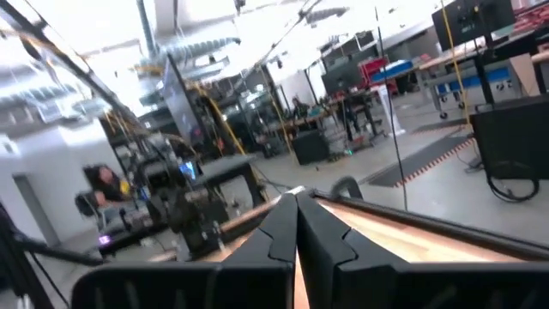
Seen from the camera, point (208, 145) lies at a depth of 117.1 centimetres.
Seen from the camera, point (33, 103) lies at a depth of 415.7 centimetres.
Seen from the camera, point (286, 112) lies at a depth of 542.3 centimetres.
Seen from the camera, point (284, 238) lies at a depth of 7.0 centimetres.
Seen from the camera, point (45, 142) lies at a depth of 458.6 centimetres.
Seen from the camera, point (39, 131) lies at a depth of 456.8 centimetres.
